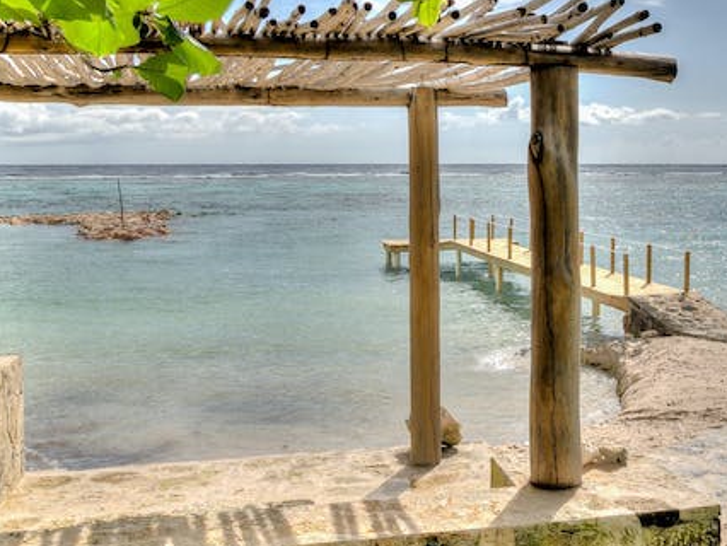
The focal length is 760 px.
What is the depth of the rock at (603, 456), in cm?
433.2
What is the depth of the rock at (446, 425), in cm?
418.4
